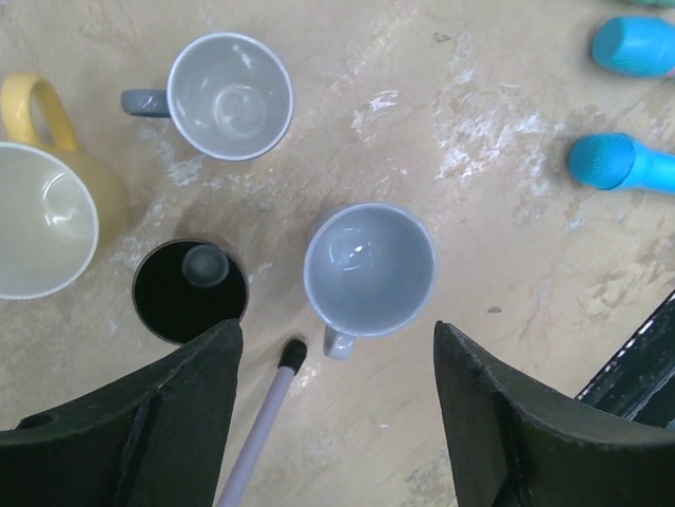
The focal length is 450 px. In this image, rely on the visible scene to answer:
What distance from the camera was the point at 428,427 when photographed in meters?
0.42

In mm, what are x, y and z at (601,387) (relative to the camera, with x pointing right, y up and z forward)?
(271, -137, 446)

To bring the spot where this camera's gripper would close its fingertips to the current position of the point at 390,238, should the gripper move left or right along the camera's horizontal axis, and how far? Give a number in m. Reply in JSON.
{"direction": "right", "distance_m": 0.038}

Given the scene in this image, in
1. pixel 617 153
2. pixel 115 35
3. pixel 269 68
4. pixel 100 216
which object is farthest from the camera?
pixel 617 153

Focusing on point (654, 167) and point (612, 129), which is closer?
point (654, 167)

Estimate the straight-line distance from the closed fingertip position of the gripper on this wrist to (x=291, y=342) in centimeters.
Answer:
23.4

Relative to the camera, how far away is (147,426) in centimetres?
8.2

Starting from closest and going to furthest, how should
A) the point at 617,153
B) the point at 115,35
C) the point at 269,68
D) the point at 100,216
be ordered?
the point at 100,216, the point at 269,68, the point at 115,35, the point at 617,153

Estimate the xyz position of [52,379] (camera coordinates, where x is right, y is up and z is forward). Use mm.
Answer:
(-219, -97, 356)

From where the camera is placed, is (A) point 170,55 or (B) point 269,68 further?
(A) point 170,55

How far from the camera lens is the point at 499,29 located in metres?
0.36

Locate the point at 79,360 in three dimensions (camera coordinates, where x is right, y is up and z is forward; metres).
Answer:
(-0.198, -0.083, 0.357)

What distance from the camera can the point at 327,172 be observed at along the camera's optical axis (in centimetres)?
36.0

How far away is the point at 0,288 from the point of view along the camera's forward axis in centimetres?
24.1

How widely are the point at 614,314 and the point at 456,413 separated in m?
0.40

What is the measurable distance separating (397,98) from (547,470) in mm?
335

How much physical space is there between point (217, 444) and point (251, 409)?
281 millimetres

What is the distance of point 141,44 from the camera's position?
32.1 centimetres

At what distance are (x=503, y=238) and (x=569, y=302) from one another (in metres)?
0.10

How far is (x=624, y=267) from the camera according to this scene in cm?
42.6

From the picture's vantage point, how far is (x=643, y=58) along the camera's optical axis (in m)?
0.34

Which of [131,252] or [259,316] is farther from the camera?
[259,316]

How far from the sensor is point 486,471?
0.09m

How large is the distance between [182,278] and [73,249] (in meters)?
0.08

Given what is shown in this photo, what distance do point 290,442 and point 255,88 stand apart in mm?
294

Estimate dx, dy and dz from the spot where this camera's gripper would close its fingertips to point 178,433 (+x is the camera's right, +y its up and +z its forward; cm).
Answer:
(-3.3, -1.2, -5.2)

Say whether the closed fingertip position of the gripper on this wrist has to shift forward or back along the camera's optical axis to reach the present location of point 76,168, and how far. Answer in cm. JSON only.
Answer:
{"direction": "forward", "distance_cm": 9.3}
